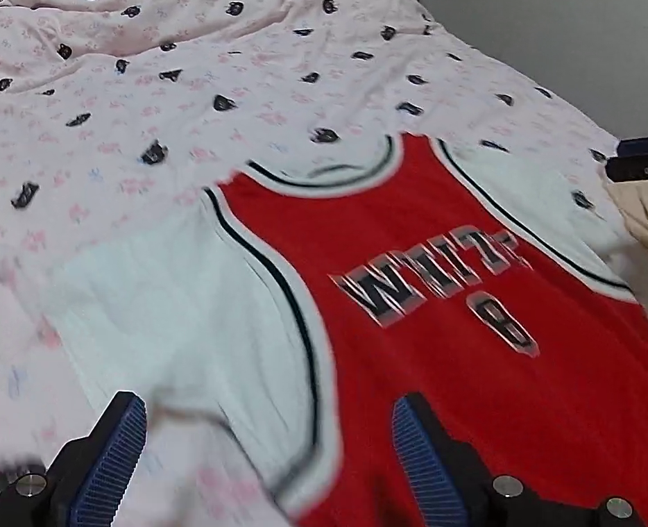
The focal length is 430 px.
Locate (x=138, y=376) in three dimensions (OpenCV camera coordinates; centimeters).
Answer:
(-9.5, 5.9, 20.1)

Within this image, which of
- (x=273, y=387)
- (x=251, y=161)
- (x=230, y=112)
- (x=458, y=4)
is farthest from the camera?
(x=458, y=4)

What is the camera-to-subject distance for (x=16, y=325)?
0.689ft

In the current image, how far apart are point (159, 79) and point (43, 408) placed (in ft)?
1.449

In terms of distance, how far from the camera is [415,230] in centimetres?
29.4

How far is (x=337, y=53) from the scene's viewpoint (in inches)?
23.11

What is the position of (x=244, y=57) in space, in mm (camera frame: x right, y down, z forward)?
(-102, -289, 539)

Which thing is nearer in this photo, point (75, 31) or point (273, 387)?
point (273, 387)

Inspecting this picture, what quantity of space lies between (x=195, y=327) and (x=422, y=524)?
0.154 m

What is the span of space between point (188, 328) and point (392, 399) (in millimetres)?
115

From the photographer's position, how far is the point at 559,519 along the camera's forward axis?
67 mm

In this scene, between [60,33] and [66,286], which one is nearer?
[66,286]

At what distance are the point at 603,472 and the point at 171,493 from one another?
22.2 centimetres

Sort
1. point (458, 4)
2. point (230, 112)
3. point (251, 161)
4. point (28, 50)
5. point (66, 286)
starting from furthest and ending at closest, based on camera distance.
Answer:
point (458, 4), point (28, 50), point (230, 112), point (251, 161), point (66, 286)

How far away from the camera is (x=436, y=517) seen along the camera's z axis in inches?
3.13

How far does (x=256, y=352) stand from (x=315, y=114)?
0.999ft

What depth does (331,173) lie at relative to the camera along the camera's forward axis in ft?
1.151

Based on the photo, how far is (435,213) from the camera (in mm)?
307

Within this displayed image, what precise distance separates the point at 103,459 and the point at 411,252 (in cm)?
23.4

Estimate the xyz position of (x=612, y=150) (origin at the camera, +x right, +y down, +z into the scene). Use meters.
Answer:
(0.406, -0.159, 0.478)

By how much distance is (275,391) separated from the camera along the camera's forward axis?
19.4 cm

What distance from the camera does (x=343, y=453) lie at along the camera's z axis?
17.9cm

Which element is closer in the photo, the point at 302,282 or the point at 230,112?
the point at 302,282
